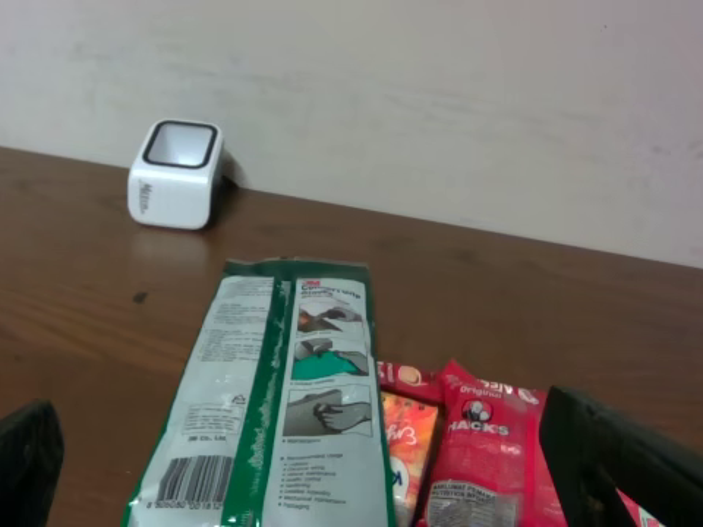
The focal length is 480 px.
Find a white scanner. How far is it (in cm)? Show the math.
Position in the image: (173, 182)
Endpoints: (130, 168), (218, 178)
Apparent size = sqrt((218 - 130)^2 + (178 - 168)^2) = 89 px
Actual size: about 9.2 cm
Distance from the camera = focal length * actual size / apparent size = 480 * 9.2 / 89 = 49.6 cm
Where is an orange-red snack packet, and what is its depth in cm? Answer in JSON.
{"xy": [410, 416], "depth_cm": 28.3}
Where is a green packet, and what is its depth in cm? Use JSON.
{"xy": [268, 460], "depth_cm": 25.5}
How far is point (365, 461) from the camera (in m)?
0.25
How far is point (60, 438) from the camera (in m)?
0.09
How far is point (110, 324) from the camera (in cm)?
37.3
